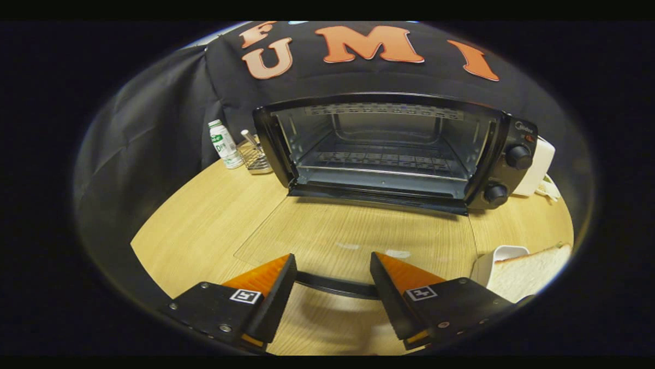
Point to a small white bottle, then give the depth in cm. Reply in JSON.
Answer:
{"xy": [222, 144], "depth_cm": 48.5}

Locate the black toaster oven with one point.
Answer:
[393,150]

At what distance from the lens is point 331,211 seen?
0.280 metres

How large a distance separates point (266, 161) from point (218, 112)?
2.834 feet

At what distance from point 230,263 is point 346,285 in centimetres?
18.9

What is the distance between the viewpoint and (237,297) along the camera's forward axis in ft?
0.210

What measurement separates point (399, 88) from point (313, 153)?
49.3 cm

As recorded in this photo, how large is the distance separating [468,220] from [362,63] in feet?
2.155

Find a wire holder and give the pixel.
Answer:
(255, 157)

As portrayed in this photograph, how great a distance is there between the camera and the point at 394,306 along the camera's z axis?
7.0cm

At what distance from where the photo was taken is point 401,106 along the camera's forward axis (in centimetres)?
15.6

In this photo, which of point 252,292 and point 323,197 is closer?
point 252,292

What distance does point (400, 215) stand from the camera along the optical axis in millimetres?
242

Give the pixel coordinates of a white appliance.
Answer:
[540, 164]

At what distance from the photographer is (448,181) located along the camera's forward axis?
0.230 metres

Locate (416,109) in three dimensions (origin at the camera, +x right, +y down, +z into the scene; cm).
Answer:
(9.0, -9.0, 15.1)

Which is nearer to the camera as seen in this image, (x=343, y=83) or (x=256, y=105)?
(x=343, y=83)

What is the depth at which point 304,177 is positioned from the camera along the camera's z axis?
0.314 meters

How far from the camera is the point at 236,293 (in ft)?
0.220

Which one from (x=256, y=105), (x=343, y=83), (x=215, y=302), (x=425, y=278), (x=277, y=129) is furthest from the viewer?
(x=256, y=105)

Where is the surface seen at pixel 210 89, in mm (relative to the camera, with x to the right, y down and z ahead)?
(-769, -735, 819)

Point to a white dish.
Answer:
[490, 258]
